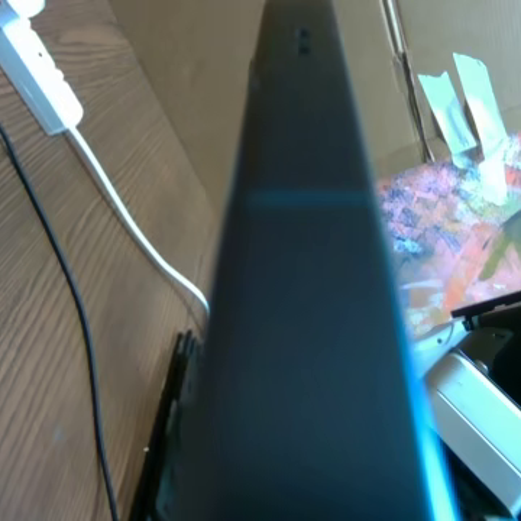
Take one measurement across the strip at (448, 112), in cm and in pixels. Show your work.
Actual span ≈ 16.5 cm
Edges: (433, 76), (464, 151)
Span in the image = sqrt((464 - 433)^2 + (151 - 76)^2) = 81 px
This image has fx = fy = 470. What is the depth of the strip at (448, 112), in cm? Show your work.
Depth = focal length * actual span / span in the image = 470 * 16.5 / 81 = 95.7 cm
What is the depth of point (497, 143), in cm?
95.3
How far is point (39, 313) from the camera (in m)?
0.39
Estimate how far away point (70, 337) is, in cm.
41.5
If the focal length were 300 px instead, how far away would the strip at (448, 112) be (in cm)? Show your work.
Depth = focal length * actual span / span in the image = 300 * 16.5 / 81 = 61.1 cm
